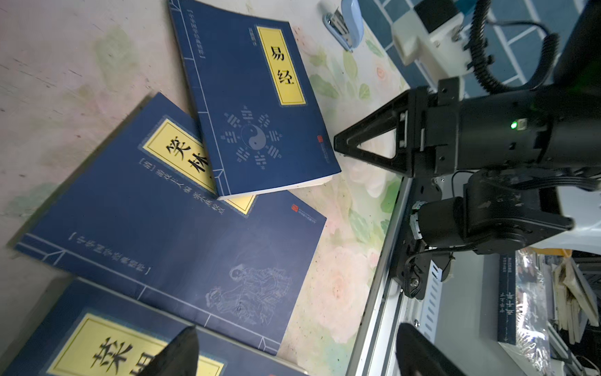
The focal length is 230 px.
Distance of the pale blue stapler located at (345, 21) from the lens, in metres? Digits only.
0.343
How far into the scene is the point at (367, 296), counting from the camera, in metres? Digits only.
0.279
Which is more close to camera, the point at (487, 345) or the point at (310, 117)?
point at (310, 117)
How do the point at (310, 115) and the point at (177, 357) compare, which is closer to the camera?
point at (177, 357)
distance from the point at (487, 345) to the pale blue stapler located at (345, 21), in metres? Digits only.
0.559
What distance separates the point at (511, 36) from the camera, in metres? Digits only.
0.413
